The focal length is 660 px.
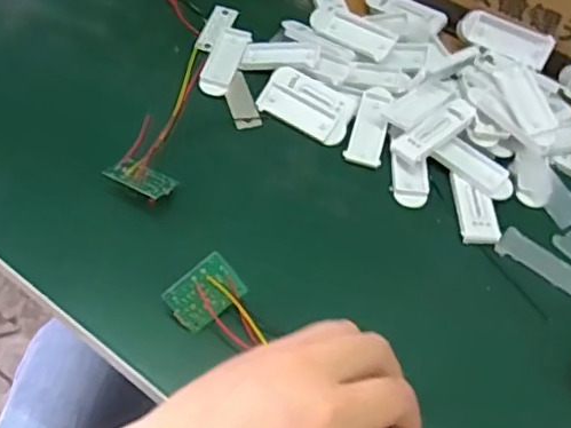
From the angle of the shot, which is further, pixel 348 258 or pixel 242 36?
pixel 242 36

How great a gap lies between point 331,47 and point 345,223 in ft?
0.417

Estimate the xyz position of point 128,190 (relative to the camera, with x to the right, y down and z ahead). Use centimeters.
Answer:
(-8.8, -1.3, 36.9)

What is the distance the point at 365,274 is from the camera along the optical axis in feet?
1.202

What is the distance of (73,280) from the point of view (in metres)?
0.344

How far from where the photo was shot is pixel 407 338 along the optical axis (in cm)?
35.0

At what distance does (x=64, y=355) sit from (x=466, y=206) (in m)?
0.332

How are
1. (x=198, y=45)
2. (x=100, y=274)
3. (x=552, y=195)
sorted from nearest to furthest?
(x=100, y=274)
(x=552, y=195)
(x=198, y=45)

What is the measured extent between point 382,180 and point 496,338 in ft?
0.363

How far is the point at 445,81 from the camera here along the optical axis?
42.8 cm

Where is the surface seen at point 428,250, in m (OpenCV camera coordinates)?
(0.080, 0.020, 0.376)

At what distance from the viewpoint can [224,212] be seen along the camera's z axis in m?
0.375

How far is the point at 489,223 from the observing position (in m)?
0.379

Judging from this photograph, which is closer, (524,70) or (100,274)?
(100,274)

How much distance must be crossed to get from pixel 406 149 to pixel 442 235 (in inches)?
2.22

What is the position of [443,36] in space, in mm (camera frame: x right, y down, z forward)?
(109, -123, 462)

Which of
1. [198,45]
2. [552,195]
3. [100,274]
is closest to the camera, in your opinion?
[100,274]

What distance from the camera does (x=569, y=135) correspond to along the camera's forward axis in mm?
420

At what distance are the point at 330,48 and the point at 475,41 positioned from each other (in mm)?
96

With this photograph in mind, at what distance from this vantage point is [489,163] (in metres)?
0.400

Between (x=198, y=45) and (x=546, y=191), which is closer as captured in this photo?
(x=546, y=191)

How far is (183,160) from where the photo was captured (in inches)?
15.27

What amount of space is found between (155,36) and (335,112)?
13.9cm
